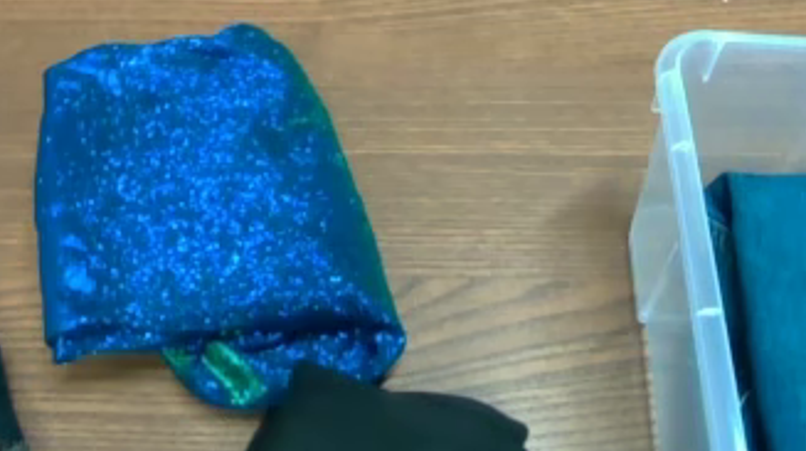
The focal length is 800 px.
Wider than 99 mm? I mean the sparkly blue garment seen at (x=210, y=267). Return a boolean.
True
